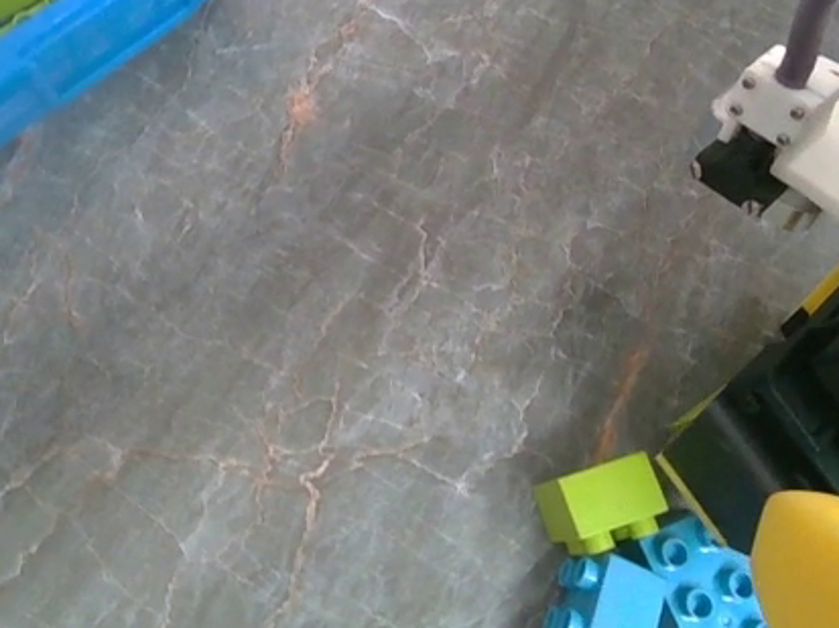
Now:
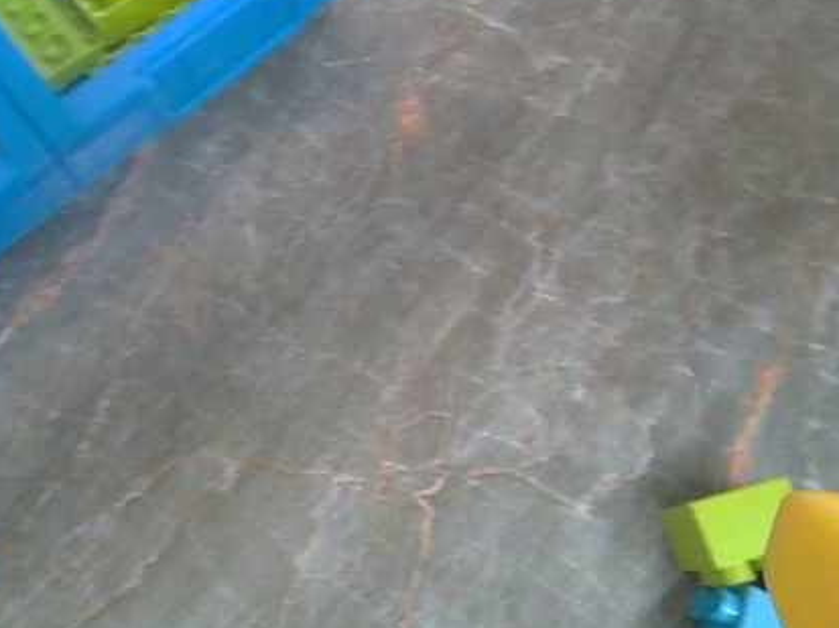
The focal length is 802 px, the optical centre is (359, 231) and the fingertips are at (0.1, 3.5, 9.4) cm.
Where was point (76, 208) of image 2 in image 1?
out of view
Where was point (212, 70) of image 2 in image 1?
[100, 53]
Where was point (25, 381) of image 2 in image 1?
out of view
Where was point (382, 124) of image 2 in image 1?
[274, 112]
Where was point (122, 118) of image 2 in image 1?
[4, 101]
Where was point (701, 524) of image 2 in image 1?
[568, 497]
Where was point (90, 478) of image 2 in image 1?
out of view
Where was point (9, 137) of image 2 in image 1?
out of view
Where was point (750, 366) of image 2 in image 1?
[619, 350]
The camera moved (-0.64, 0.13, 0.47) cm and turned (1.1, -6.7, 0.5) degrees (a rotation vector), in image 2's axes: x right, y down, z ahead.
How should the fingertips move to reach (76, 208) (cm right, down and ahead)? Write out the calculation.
In image 1: out of view, so can't triangulate
Depth by eye: about 32.0 cm
Right of the camera = (x - centre x) * depth / focal length = (76 - 359) * 32.0 / 802 = -11.3 cm
Down from the camera = (y - centre y) * depth / focal length = (208 - 231) * 32.0 / 802 = -0.9 cm
From the fingertips = (right, down, depth) - fingertips = (-11.3, -0.9, 32.0) - (0.1, 3.5, 9.4) = (-11.4, -4.4, 22.6) cm
Would closing now pinch that exact spot? no
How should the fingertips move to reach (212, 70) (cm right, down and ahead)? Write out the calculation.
In image 1: (100, 53)
Lens distortion: small, but there's too little parallax to triangulate reliably
Depth by eye: about 30.4 cm
Right of the camera = (x - centre x) * depth / focal length = (212 - 359) * 30.4 / 802 = -5.6 cm
Down from the camera = (y - centre y) * depth / focal length = (70 - 231) * 30.4 / 802 = -6.1 cm
From the fingertips = (right, down, depth) - fingertips = (-5.6, -6.1, 30.4) - (0.1, 3.5, 9.4) = (-5.7, -9.6, 21.0) cm
Would closing now pinch that exact spot? no
